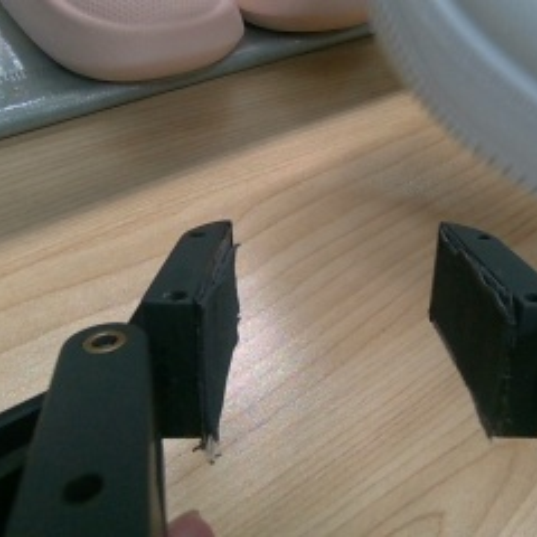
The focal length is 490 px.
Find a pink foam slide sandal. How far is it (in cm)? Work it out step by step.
Pixel: (117, 39)
Edges: (34, 40), (238, 40)
Apparent span = 238 - 34 = 204 px
True span: about 8.0 cm
Distance from the camera = focal length * true span / apparent span = 490 * 8.0 / 204 = 19.2 cm
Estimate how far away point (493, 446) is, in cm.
16.6
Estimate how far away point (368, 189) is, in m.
0.214
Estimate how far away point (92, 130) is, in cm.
19.6
